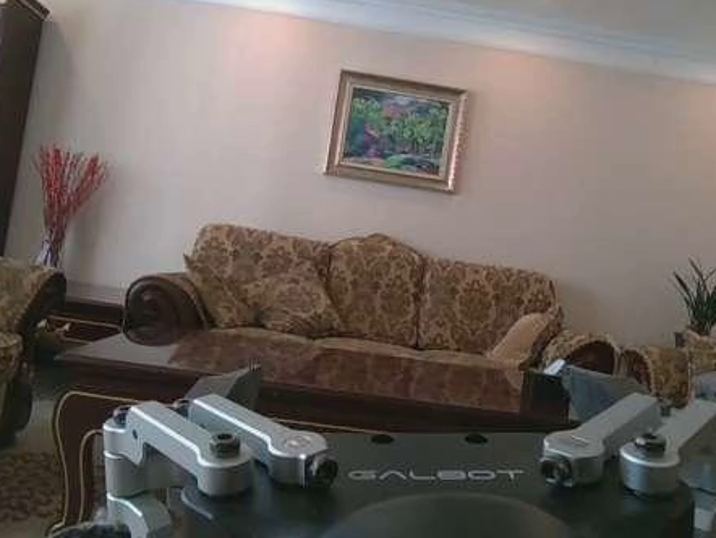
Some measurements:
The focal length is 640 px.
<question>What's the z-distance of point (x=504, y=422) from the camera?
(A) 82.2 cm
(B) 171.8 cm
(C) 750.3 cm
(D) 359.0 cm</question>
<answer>B</answer>
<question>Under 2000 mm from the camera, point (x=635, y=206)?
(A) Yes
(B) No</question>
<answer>B</answer>
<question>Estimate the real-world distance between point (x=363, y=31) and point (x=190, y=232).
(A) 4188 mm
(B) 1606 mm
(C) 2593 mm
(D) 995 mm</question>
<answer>B</answer>
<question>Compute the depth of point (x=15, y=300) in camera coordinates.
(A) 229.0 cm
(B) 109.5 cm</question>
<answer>A</answer>
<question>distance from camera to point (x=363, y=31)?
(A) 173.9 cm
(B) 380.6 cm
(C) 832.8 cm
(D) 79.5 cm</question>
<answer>B</answer>
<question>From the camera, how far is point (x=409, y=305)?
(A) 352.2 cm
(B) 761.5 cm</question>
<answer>A</answer>
